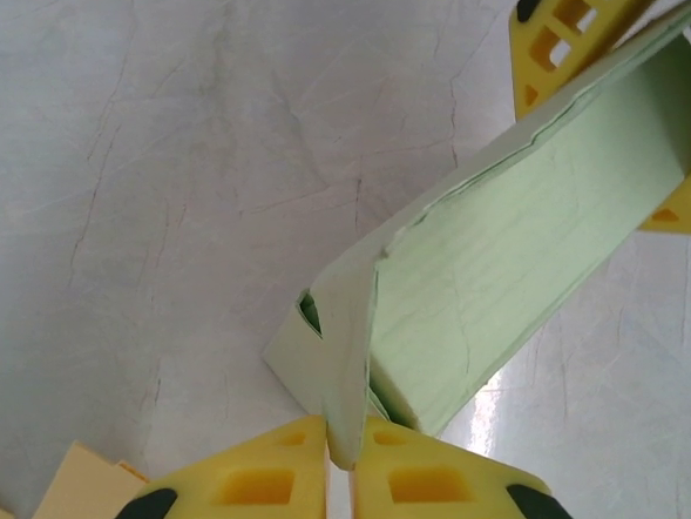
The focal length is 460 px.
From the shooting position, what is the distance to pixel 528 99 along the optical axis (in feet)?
0.492

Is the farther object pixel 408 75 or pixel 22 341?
pixel 408 75

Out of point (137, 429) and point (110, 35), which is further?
point (110, 35)

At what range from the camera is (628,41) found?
0.118 metres

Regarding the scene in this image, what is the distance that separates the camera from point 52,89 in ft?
0.646

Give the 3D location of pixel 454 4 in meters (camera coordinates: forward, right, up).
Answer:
(0.266, 0.063, 0.147)

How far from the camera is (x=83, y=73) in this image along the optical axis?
202mm

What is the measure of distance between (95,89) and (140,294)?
9.6 cm

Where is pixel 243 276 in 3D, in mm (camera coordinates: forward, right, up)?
(195, -43, -7)

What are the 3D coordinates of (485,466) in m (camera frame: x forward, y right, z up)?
(0.069, 0.021, -0.031)

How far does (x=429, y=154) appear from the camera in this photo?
0.234 m

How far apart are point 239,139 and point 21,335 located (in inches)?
4.69

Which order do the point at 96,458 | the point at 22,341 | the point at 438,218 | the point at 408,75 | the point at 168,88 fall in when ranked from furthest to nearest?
the point at 408,75 → the point at 168,88 → the point at 22,341 → the point at 96,458 → the point at 438,218

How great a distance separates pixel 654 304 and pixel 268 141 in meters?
0.214

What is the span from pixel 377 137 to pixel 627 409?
17.8 centimetres

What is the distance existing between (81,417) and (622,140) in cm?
19.7

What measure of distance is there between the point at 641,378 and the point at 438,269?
0.624ft

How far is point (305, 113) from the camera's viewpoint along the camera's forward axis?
223 mm

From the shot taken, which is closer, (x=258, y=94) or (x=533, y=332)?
(x=533, y=332)

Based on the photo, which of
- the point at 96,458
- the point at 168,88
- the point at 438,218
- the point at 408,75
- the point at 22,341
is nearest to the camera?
the point at 438,218

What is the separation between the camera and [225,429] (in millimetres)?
177

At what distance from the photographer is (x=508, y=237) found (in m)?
0.104

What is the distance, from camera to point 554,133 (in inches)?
4.06
